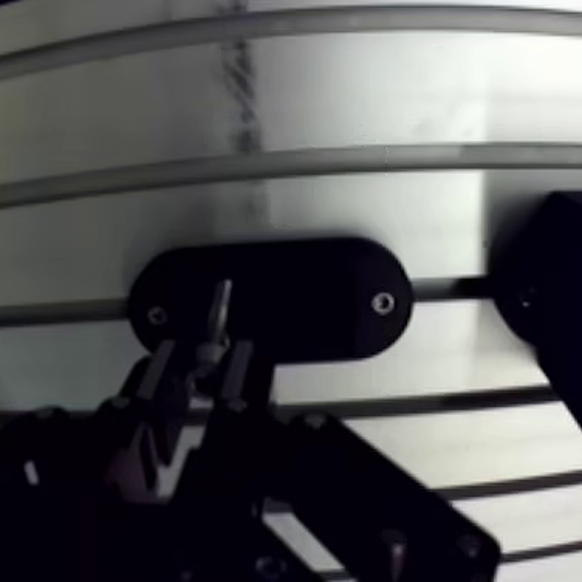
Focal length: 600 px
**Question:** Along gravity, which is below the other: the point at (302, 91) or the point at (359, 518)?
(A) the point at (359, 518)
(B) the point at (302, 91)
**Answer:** B

